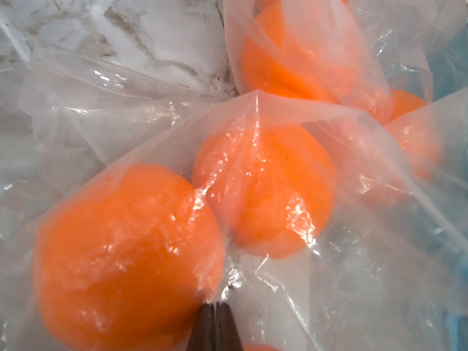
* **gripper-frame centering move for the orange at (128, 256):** Left 3 cm, up 2 cm.
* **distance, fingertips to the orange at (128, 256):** 4 cm.
